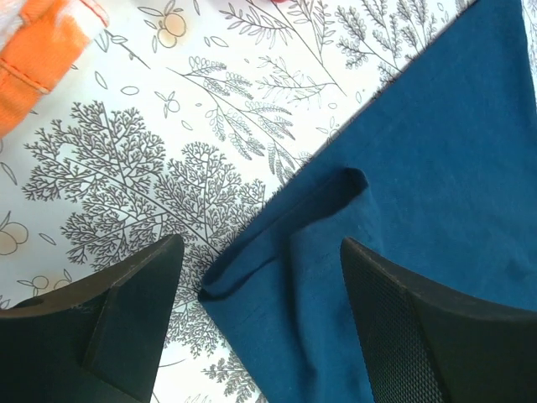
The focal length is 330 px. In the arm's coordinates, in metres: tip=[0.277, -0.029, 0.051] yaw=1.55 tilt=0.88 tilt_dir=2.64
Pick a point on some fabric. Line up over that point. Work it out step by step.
Fabric: at (45, 34)
Where the gripper would land: (230, 231)
Error right in the picture ≈ -0.078 m
Error up in the picture ≈ 0.083 m
Picture right, in the arm's axes = (cos(yaw), sin(yaw)) = (cos(1.55), sin(1.55)) = (0.021, 1.000)
Picture up, in the arm's axes = (-sin(yaw), cos(yaw)) = (-1.000, 0.021)
Move = error right * picture right + error up * picture up = -0.078 * (0.021, 1.000) + 0.083 * (-1.000, 0.021) = (-0.085, -0.076) m
Goal = tip + move = (0.277, -0.029) + (-0.085, -0.076) = (0.192, -0.105) m
Distance to move = sqrt((-0.085)^2 + (-0.076)^2) = 0.114 m
Lined up already (within 0.02 m)? 0.114 >= 0.02, so no
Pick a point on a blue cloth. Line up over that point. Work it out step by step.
Blue cloth: at (428, 180)
Where the gripper would land: (230, 231)
Error right in the picture ≈ 0.154 m
Error up in the picture ≈ 0.025 m
Picture right, in the arm's axes = (cos(yaw), sin(yaw)) = (cos(1.55), sin(1.55)) = (0.021, 1.000)
Picture up, in the arm's axes = (-sin(yaw), cos(yaw)) = (-1.000, 0.021)
Move = error right * picture right + error up * picture up = 0.154 * (0.021, 1.000) + 0.025 * (-1.000, 0.021) = (-0.022, 0.155) m
Goal = tip + move = (0.277, -0.029) + (-0.022, 0.155) = (0.255, 0.126) m
Distance to move = sqrt((-0.022)^2 + 0.155^2) = 0.157 m
Lined up already (within 0.02 m)? 0.157 >= 0.02, so no
